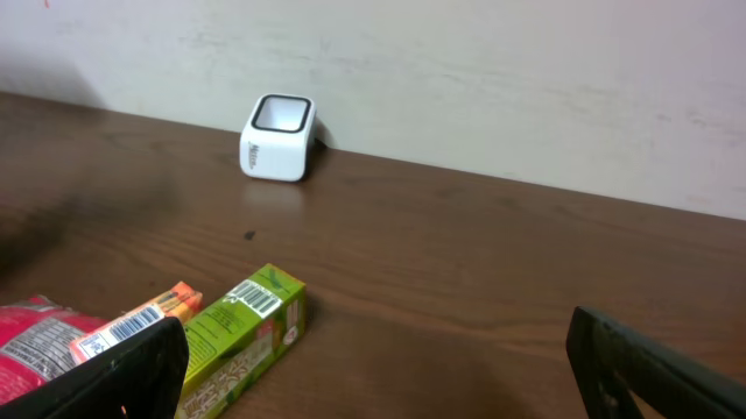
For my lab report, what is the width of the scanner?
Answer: Around 0.088 meters
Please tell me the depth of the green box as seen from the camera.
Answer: Around 0.220 meters
